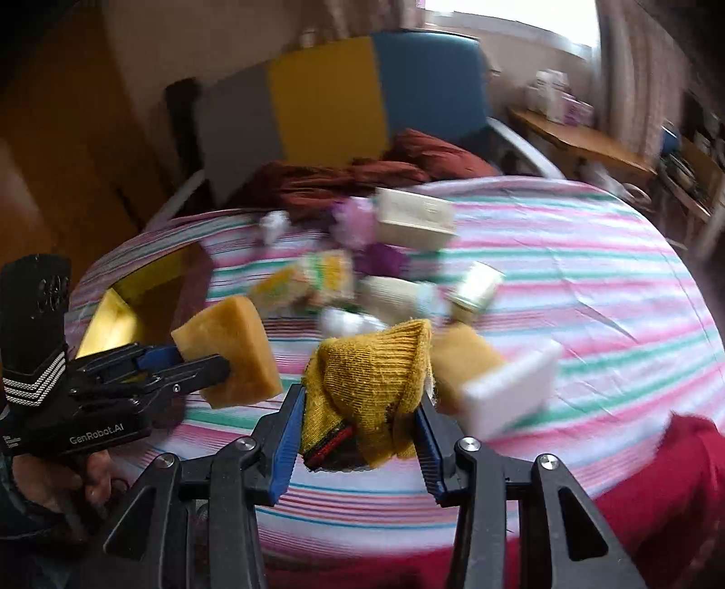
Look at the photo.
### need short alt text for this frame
Two grippers holding items over a cluttered striped table

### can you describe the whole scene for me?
Two black grippers are working over a table with a striped cloth, each holding a yellowish item. A jumble of small packets, boxes and soft items sits in the middle, with an open box off to the left. Behind the table there's a chair with a grey, yellow and blue back, and a window with curtains.

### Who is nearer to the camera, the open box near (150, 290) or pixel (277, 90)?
the open box near (150, 290)

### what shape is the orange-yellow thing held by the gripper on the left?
It's a chunky block with rounded corners.

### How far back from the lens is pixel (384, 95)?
roughly 71.0 centimetres

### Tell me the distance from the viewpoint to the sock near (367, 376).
roughly 10.5 centimetres

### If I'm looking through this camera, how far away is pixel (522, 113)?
roughly 76.9 centimetres

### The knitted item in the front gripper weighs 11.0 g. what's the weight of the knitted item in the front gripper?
11.0 g

